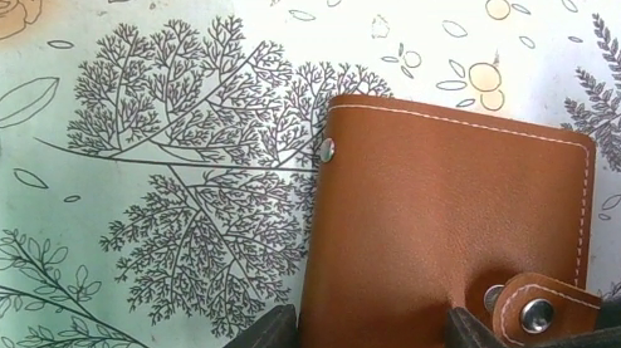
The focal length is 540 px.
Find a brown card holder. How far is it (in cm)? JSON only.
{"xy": [453, 205], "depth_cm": 15.2}
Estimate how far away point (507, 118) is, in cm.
15.8
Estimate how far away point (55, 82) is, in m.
0.143
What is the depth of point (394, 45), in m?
0.166
